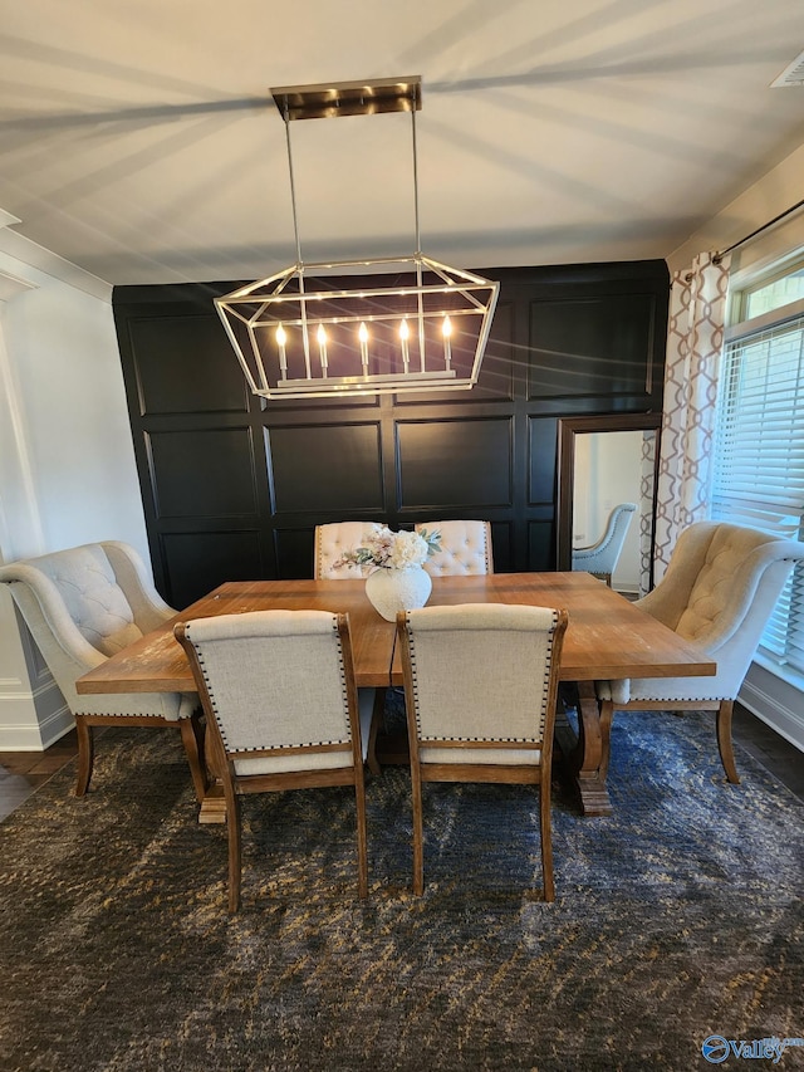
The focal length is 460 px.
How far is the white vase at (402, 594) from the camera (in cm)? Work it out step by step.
Endpoints: (365, 591), (432, 591)
True span ≈ 27.1 cm
Span in pixels = 432 - 365 = 67 px
Distance = focal length × true span / span in pixels = 460 × 27.1 / 67 = 186.1 cm
